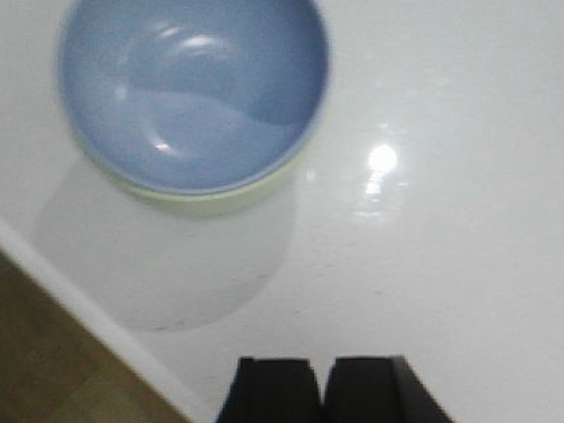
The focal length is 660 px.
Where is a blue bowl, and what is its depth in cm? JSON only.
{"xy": [194, 59], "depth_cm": 38.0}
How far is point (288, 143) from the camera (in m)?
0.350
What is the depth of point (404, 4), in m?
0.450
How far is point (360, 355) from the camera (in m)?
0.348
